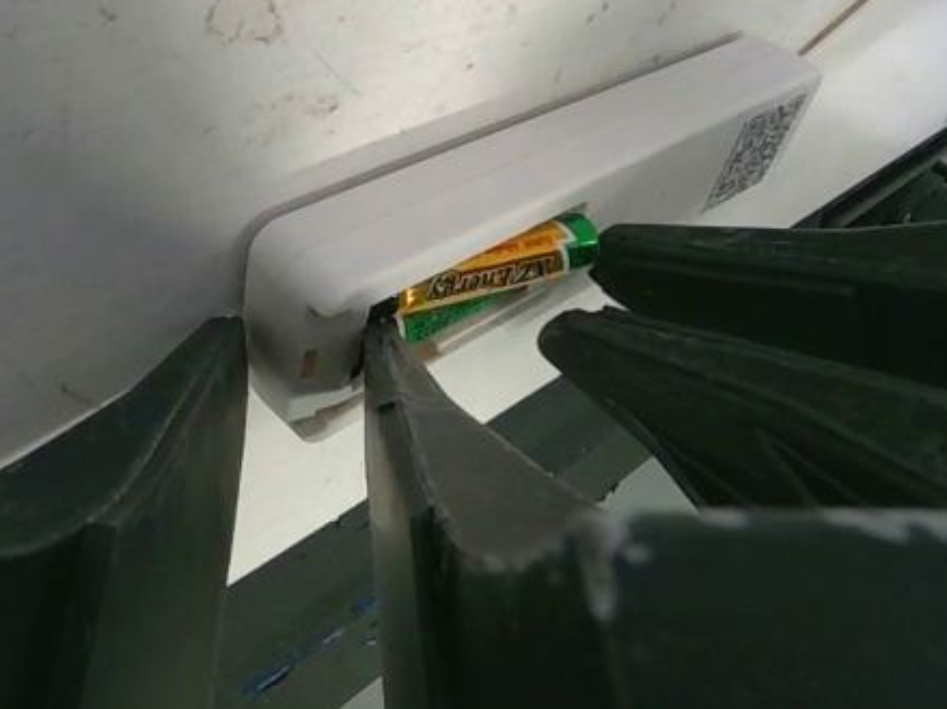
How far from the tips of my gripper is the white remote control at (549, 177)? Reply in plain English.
Estimated at 5.1 cm.

